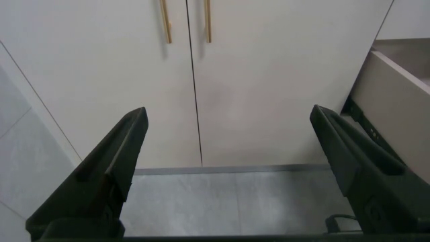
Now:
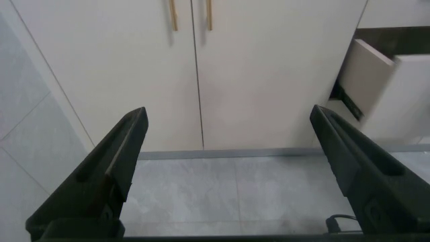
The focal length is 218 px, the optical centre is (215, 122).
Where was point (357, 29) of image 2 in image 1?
[375, 39]
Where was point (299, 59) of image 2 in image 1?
[309, 73]
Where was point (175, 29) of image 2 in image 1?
[169, 41]
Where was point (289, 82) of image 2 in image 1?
[297, 97]
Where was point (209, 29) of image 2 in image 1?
[208, 41]
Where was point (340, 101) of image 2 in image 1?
[352, 117]
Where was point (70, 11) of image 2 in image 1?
[48, 20]
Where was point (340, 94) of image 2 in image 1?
[353, 110]
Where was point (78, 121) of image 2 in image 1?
[65, 138]
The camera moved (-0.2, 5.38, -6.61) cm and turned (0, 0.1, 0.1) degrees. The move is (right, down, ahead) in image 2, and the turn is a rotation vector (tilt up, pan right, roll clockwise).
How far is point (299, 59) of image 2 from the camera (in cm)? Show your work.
In image 1: (309, 73)
Lens distortion: small
With the camera's turn undone = (309, 73) rotated by (0, -0.1, -0.1) degrees = (308, 73)
Disparity in y = 73 - 59 = 14 px
Pixels from centre = 73 - 122 = -49 px
Depth = (focal length × move down - pixels from centre × move ahead) / disparity = (218 × 5.38 - (-49) × (-6.61)) / 14 = (1172.84 - 323.89) / 14 = 848.95 / 14 = 60.6 cm
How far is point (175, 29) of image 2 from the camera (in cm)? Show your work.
In image 1: (169, 41)
Lens distortion: small
With the camera's turn undone = (169, 41) rotated by (0, -0.1, -0.1) degrees = (168, 41)
Disparity in y = 41 - 29 = 12 px
Pixels from centre = 41 - 122 = -81 px
Depth = (focal length × move down - pixels from centre × move ahead) / disparity = (218 × 5.38 - (-81) × (-6.61)) / 12 = (1172.84 - 535.41) / 12 = 637.43 / 12 = 53.1 cm
